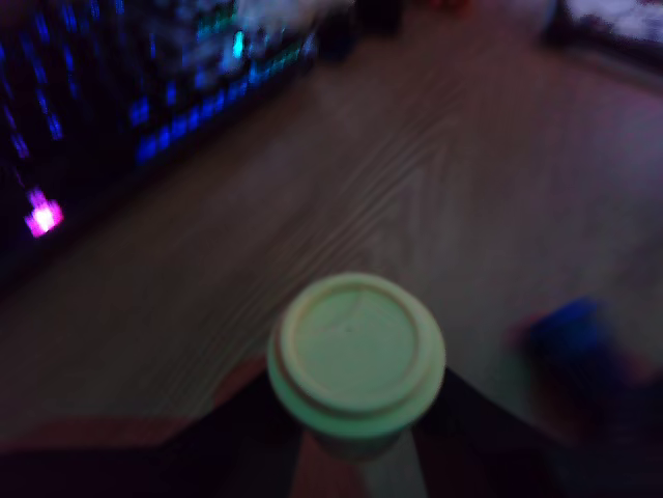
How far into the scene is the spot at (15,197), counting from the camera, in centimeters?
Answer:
Around 21.1 centimeters.
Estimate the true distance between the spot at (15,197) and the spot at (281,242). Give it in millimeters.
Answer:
About 124 millimeters.
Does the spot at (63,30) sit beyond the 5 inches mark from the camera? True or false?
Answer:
true
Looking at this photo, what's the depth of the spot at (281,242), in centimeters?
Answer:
25.4 centimeters from the camera.
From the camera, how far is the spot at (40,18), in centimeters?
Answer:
Around 27.5 centimeters.
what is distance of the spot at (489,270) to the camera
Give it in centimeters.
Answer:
Estimated at 26.0 centimeters.
